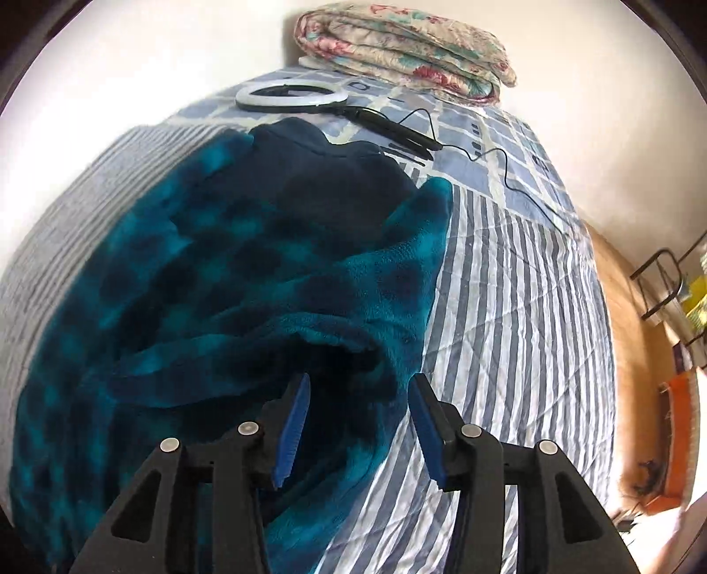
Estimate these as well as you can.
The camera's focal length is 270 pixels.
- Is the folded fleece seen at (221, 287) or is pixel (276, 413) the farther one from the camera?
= folded fleece seen at (221, 287)
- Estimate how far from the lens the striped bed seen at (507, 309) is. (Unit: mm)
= 274
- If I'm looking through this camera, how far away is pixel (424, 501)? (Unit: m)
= 0.163
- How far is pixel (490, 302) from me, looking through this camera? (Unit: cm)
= 27.3
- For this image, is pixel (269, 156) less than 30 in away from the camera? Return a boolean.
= True
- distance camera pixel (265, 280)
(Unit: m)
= 0.228
